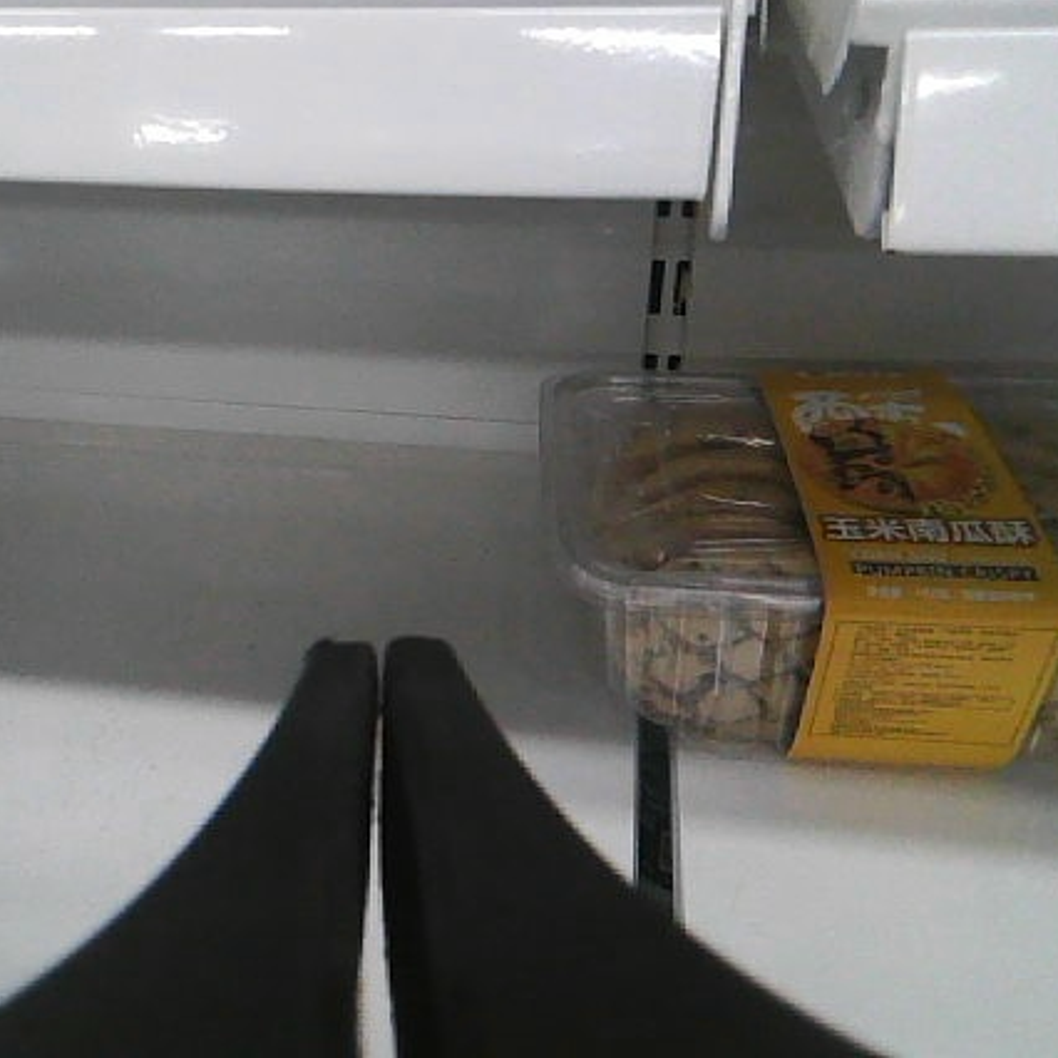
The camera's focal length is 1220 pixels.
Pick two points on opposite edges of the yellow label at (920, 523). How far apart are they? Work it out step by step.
Real size ≈ 15.7 cm
Opposite edges: (909, 373), (938, 764)
Apparent size = √((938 − 909)² + (764 − 373)²) = 392 px
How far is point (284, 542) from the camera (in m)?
0.584
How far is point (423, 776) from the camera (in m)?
0.090
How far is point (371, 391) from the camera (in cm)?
64.7
